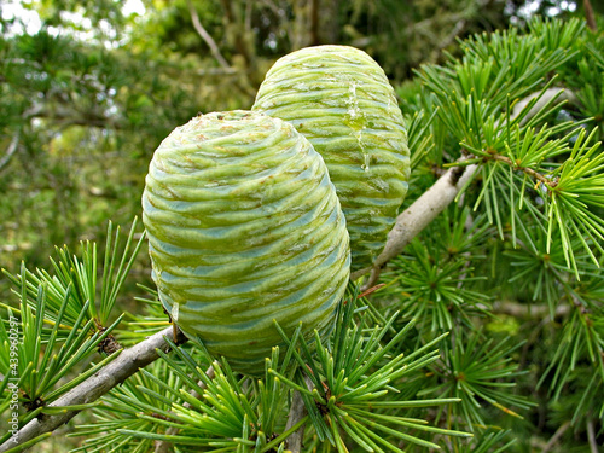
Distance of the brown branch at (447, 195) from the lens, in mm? Estimated at 291 millimetres.
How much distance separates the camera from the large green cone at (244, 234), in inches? About 8 inches from the camera.
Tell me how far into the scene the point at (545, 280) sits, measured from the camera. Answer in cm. Depth: 34 centimetres.
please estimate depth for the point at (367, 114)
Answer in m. That's 0.24 metres.
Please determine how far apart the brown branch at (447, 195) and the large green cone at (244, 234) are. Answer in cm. About 12 centimetres, straight-line.
